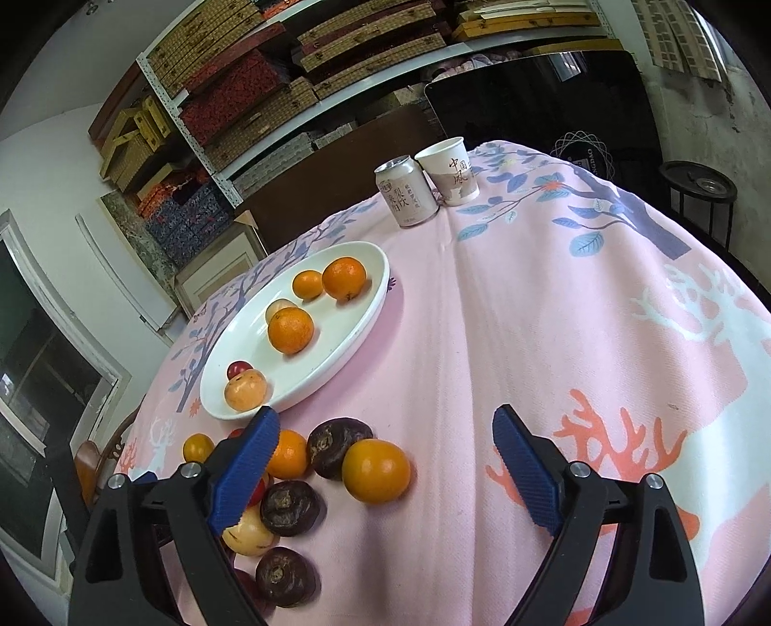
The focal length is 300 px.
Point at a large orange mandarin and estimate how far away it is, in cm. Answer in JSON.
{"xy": [290, 329], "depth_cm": 27.0}
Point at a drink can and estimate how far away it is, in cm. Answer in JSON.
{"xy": [400, 179], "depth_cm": 34.7}
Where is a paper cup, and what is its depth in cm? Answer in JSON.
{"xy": [445, 163], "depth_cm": 33.2}
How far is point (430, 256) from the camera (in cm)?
31.3
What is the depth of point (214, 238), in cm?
124.2
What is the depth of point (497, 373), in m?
0.172
